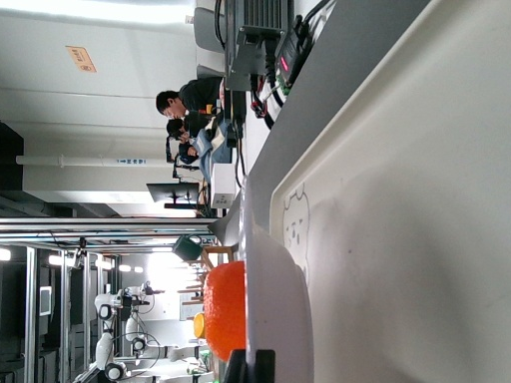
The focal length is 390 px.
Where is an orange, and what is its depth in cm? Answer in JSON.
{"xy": [225, 309], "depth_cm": 21.1}
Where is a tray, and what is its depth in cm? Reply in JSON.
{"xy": [446, 250], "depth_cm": 14.3}
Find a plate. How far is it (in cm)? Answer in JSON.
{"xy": [284, 299], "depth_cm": 17.7}
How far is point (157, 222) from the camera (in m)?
1.447
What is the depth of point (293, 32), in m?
0.365
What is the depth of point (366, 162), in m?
0.211
